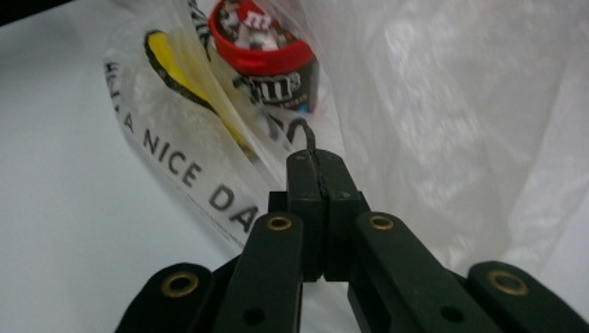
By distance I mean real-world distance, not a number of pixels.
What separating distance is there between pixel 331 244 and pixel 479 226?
15.1cm

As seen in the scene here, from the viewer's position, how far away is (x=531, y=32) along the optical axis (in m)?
0.277

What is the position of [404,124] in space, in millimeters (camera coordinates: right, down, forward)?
(82, -31, 222)

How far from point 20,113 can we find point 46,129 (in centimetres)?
3.3

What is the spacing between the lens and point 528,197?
192 mm

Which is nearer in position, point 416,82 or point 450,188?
point 450,188

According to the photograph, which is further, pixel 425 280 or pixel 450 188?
pixel 450 188

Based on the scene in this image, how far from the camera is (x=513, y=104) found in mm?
231

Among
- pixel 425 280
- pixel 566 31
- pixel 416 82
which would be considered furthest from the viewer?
pixel 566 31

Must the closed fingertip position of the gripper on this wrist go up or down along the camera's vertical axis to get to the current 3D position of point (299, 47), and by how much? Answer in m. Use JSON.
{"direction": "up", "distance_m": 0.070}

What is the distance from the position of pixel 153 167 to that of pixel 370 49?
19.9cm

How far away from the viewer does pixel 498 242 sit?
0.589ft

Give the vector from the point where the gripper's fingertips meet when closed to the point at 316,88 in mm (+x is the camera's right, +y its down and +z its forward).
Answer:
(6, -59, 91)

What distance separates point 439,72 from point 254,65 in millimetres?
169

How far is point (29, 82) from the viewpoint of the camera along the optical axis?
0.260m

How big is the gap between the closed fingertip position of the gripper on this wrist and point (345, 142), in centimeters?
11.6

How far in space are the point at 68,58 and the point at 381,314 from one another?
33.2 cm

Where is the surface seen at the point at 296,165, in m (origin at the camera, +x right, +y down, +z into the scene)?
(0.001, 0.000, 0.093)

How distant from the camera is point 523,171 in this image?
202 millimetres

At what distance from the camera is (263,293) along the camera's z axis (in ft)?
0.164

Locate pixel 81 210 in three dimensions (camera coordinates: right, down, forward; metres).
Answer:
(-0.143, 0.030, 0.201)

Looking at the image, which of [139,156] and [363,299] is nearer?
[363,299]

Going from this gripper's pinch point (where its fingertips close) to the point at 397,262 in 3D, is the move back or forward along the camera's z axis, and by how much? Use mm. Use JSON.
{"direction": "back", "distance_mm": 55}

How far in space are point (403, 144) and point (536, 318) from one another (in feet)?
0.578

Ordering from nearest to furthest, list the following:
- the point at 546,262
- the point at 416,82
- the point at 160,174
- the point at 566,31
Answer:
the point at 546,262, the point at 160,174, the point at 416,82, the point at 566,31

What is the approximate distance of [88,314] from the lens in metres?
0.170

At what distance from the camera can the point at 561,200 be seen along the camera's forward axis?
0.623ft
